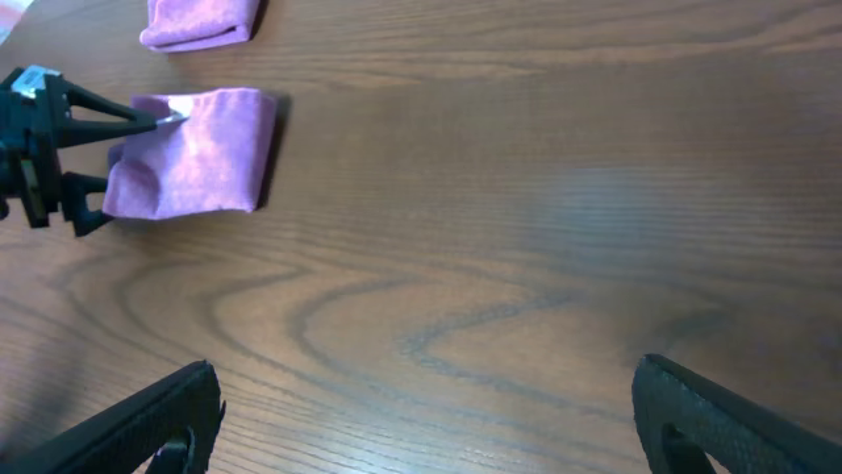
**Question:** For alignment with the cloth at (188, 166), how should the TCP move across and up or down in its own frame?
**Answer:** 203 millimeters to the left; 29 millimeters down.

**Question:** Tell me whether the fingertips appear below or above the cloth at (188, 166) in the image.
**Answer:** Below.

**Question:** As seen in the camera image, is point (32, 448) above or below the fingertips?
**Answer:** Below.

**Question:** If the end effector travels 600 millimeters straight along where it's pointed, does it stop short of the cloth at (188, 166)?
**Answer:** Nope.

